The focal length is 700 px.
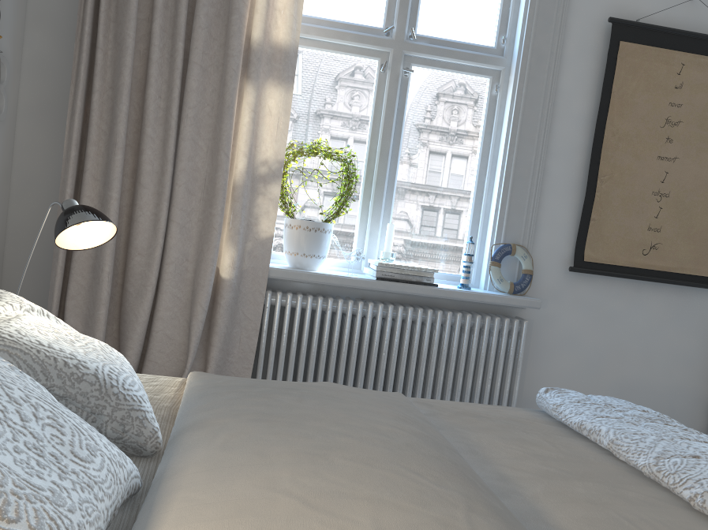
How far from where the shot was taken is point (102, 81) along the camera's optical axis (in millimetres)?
2664

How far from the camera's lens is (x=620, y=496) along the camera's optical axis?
3.88 feet

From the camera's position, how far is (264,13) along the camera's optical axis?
271 centimetres

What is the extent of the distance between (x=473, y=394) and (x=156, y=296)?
1425mm

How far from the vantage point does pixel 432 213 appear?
3246 millimetres

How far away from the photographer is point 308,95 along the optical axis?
10.3ft

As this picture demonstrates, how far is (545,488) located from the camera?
1.19 metres

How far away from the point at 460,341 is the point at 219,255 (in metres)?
1.11

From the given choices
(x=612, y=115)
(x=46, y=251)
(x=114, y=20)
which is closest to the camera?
(x=114, y=20)

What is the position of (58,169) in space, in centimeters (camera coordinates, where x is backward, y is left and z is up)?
(-290, 123, 39)

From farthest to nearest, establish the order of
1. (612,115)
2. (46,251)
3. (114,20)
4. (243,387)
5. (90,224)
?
(612,115) > (46,251) > (114,20) > (90,224) > (243,387)

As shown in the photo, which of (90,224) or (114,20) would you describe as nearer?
(90,224)

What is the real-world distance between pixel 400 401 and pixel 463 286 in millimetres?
1528

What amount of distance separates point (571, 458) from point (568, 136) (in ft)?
6.93

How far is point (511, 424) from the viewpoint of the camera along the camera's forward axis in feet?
5.31

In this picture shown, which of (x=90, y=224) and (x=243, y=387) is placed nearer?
(x=243, y=387)

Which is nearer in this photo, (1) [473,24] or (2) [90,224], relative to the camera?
(2) [90,224]

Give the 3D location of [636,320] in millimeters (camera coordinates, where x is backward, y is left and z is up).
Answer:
(-3285, -1324, -261)

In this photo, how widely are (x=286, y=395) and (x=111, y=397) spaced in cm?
37

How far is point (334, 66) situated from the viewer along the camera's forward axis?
314 centimetres

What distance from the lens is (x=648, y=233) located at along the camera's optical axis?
3.23 meters

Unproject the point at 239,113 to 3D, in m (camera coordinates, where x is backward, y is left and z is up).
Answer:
(-2.80, 0.46, 0.60)

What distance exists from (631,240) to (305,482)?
2.69m
